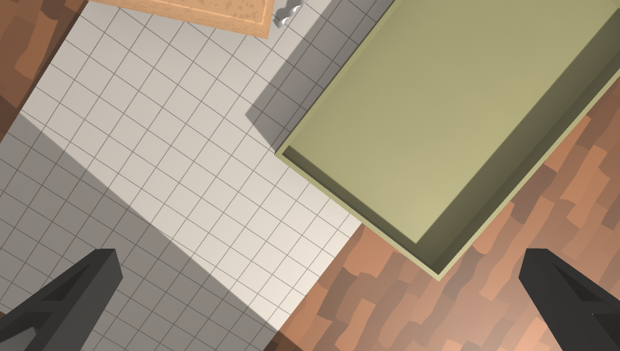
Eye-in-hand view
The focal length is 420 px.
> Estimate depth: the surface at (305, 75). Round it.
12 inches
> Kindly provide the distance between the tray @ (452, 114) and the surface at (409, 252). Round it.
4 inches
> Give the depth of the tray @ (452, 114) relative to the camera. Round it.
13 inches
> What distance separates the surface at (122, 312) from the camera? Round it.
14 inches
